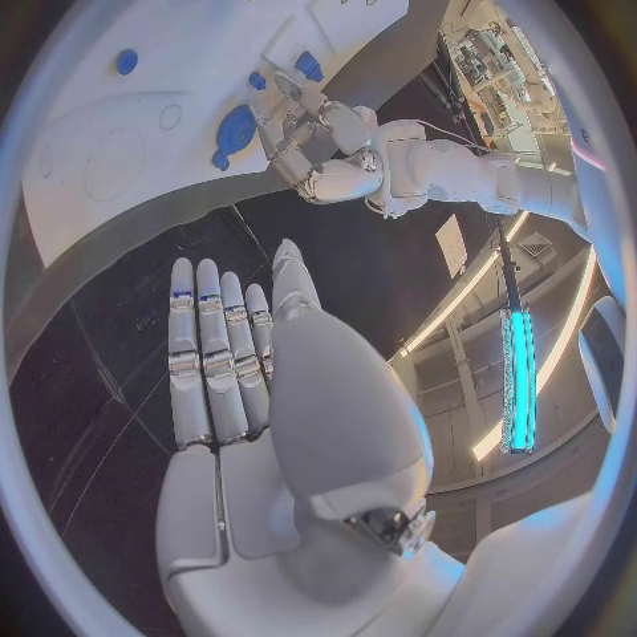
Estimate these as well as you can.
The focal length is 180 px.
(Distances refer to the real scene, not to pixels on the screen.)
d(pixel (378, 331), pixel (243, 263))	87.1 cm
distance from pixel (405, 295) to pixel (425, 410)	220.1 cm
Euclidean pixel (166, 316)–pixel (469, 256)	177.2 cm
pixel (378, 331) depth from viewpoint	109.7 cm
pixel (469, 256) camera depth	96.1 cm
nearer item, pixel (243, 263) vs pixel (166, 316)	Pixel (166, 316)
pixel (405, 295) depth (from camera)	103.6 cm
